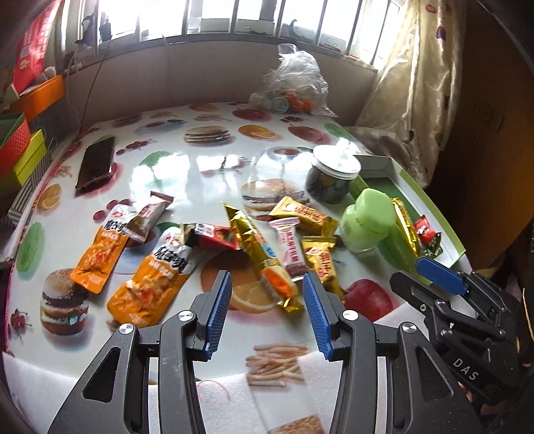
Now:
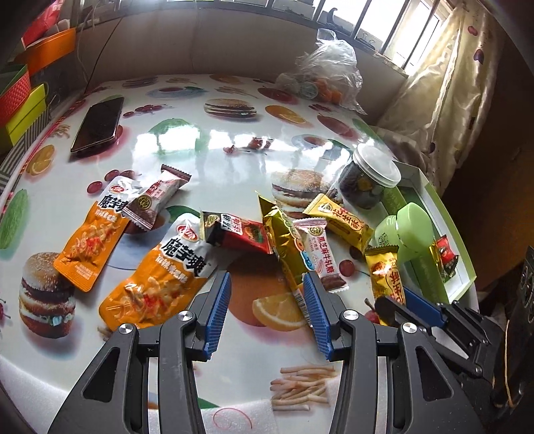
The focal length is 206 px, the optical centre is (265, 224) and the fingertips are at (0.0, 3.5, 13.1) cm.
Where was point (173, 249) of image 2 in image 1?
[161, 254]
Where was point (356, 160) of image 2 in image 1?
[314, 162]
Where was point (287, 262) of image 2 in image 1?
[252, 254]
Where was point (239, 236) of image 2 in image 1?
[211, 238]
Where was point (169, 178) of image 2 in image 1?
[156, 201]
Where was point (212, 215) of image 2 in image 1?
[189, 225]
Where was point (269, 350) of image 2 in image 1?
[242, 329]
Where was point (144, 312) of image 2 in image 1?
[141, 303]
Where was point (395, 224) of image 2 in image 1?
[354, 212]
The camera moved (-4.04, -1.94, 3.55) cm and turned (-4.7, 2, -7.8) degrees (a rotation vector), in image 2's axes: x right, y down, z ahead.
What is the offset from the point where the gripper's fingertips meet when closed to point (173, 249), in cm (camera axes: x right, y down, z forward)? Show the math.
In image 1: (161, 254)
Lens distortion: significant, but it mostly cancels in the depth
Without the rotation = (161, 254) rotated by (4.7, -2, 7.8) degrees = (150, 222)
Shift in y = 222 - 249 = -27 px
Pixels from centre = 222 - 224 = -2 px
Depth = (focal length * move down - pixels from centre * move ahead) / shift = (206 * (-1.94) - (-2) * 3.55) / (-27) = (-399.64 - (-7.1)) / (-27) = -392.54 / (-27) = 14.5 cm
Right of the camera: about -7.1 cm
Down from the camera: about 1.9 cm
From the fingertips = (right, down, depth) - fingertips = (-7.1, 1.9, 14.5) - (0.0, 3.5, 13.1) = (-7.1, -1.6, 1.4) cm
Would the fingertips close on that exact spot? no
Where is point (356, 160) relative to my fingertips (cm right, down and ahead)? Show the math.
In image 1: (314, 162)
Lens distortion: too large to triangulate
Depth: about 21.9 cm
Right of the camera: about 10.9 cm
Down from the camera: about -7.5 cm
From the fingertips = (right, down, depth) - fingertips = (10.9, -7.5, 21.9) - (0.0, 3.5, 13.1) = (10.9, -11.0, 8.8) cm
Would the fingertips close on that exact spot? no
